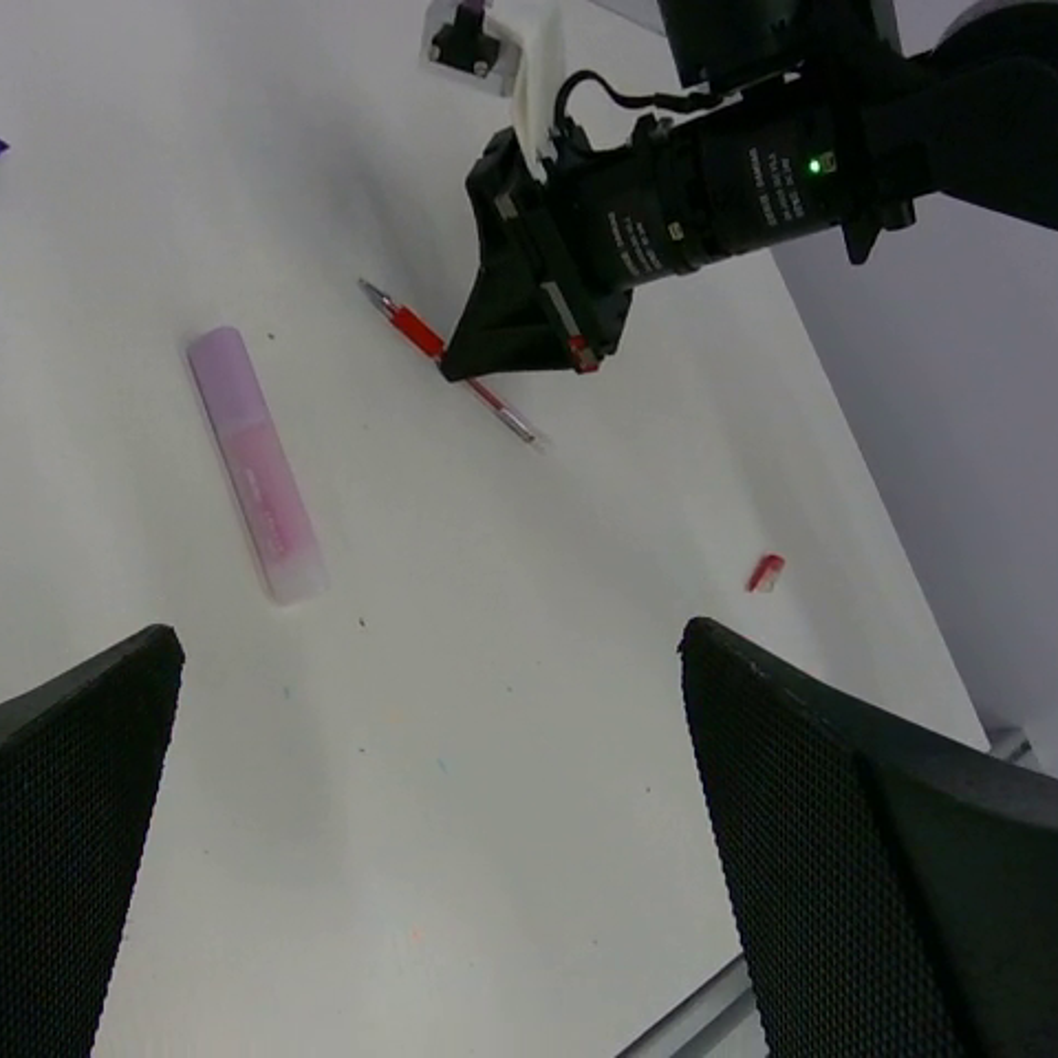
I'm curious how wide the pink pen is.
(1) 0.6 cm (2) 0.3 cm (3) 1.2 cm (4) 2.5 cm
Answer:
(4)
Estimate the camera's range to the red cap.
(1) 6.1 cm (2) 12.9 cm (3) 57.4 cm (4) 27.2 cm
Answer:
(3)
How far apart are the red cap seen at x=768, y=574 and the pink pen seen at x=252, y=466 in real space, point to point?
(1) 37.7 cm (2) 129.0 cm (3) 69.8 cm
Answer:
(1)
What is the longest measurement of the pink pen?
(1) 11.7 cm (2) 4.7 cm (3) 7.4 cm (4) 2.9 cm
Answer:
(1)
